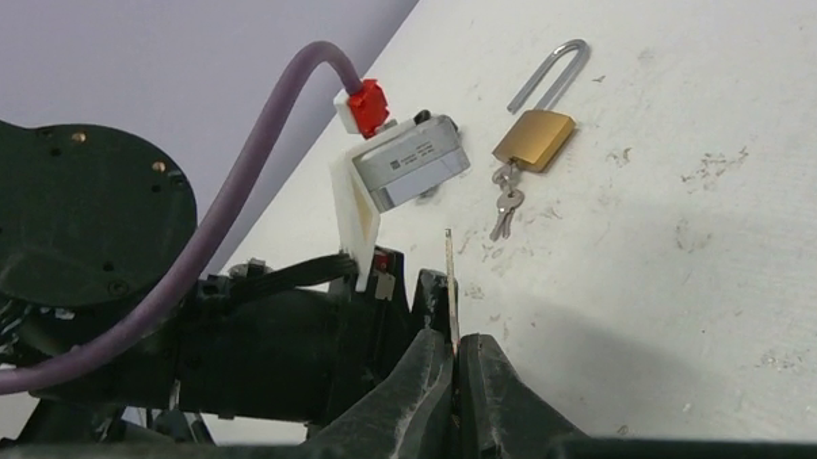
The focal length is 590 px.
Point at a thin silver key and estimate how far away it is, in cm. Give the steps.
Location: (508, 199)
Edges: (494, 239), (514, 190)
Size in the image = √((514 - 494)² + (239 - 190)²) = 53 px
Actual size ≈ 4.1 cm
Depth = focal length · actual size / size in the image = 590 · 4.1 / 53 = 45.6 cm
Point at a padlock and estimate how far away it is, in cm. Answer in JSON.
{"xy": [537, 137], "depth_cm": 44.0}
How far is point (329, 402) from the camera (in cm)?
22.6
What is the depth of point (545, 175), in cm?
43.1
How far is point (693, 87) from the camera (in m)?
0.382
